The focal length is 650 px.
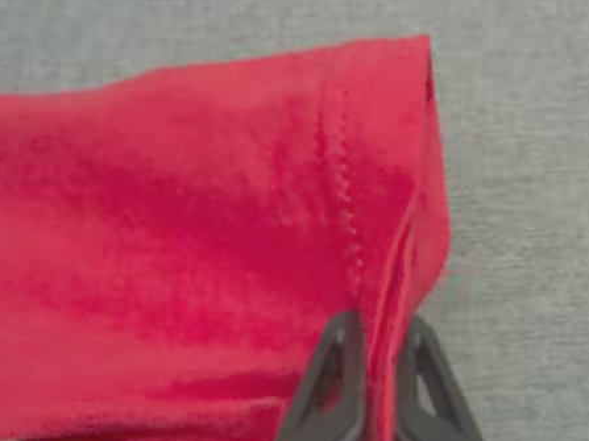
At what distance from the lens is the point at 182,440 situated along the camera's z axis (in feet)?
0.352

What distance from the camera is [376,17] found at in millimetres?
179

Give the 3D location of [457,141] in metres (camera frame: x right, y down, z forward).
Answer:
(0.039, -0.019, 0.153)

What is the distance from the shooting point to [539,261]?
0.440ft

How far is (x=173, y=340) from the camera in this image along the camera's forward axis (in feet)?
0.377

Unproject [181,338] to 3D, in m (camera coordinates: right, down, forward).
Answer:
(-0.020, 0.021, 0.115)

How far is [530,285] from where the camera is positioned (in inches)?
5.15

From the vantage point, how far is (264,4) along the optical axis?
0.183 m

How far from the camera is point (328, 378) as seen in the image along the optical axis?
89 millimetres

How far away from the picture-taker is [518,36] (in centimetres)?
17.6

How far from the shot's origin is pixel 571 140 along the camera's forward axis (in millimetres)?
154
